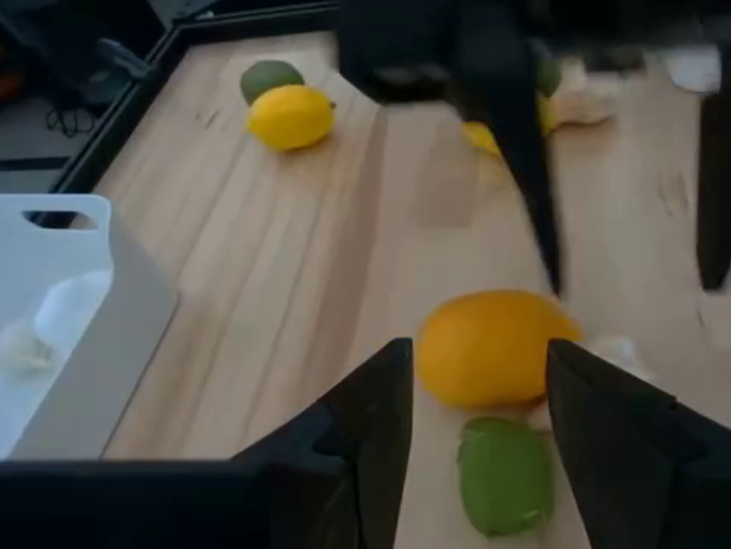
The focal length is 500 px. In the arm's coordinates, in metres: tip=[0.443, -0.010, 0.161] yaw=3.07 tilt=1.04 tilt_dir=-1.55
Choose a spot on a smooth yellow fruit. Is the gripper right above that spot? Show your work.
Smooth yellow fruit: at (489, 330)
Spot straight below the gripper: (511, 508)
Gap right in the image: about -0.002 m
Gap up in the image: about 0.072 m
Image right, in the arm's axes = (cos(yaw), sin(yaw)) = (cos(3.07), sin(3.07)) = (-0.997, 0.072)
Image up, in the arm's axes = (-sin(yaw), cos(yaw)) = (-0.072, -0.997)
Move = gap right * image right + gap up * image up = -0.002 * (-0.997, 0.072) + 0.072 * (-0.072, -0.997) = (-0.003, -0.072) m
Goal = tip + move = (0.443, -0.010) + (-0.003, -0.072) = (0.440, -0.082) m
Distance to move = sqrt((-0.003)^2 + (-0.072)^2) = 0.072 m
Lined up (within 0.02 m)? 0.072 >= 0.02, so no
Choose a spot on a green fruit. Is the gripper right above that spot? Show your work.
Green fruit: at (503, 452)
Spot straight below the gripper: (511, 508)
Gap right in the image: about -0.002 m
Gap up in the image: about 0.021 m
Image right, in the arm's axes = (cos(yaw), sin(yaw)) = (cos(3.07), sin(3.07)) = (-0.997, 0.072)
Image up, in the arm's axes = (-sin(yaw), cos(yaw)) = (-0.072, -0.997)
Move = gap right * image right + gap up * image up = -0.002 * (-0.997, 0.072) + 0.021 * (-0.072, -0.997) = (0.000, -0.021) m
Goal = tip + move = (0.443, -0.010) + (0.000, -0.021) = (0.443, -0.031) m
Distance to move = sqrt(0.000^2 + (-0.021)^2) = 0.021 m
Lined up (within 0.02 m)? 0.021 >= 0.02, so no
